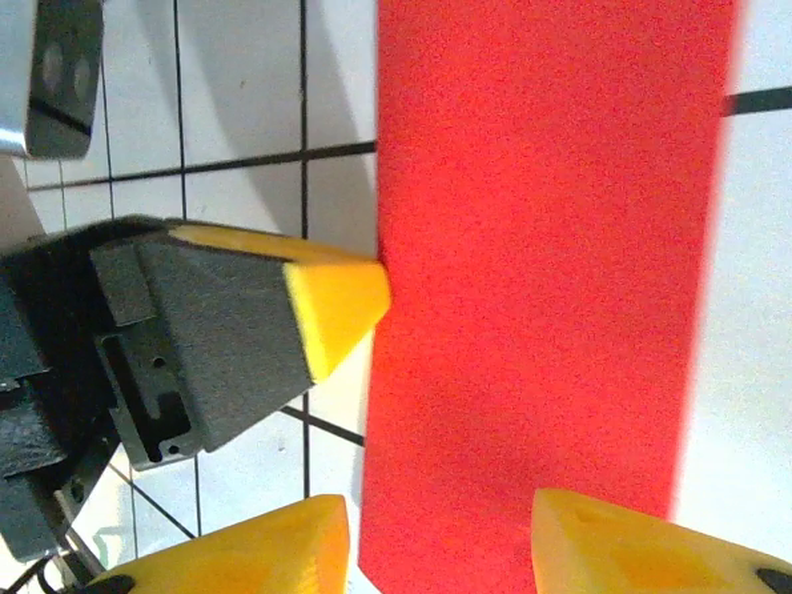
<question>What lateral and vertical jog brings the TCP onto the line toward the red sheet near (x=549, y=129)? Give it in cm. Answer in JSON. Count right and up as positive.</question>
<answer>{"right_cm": 2.8, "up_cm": 5.8}</answer>
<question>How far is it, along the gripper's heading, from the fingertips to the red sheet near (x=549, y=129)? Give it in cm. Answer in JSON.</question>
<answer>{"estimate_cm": 6.7}</answer>
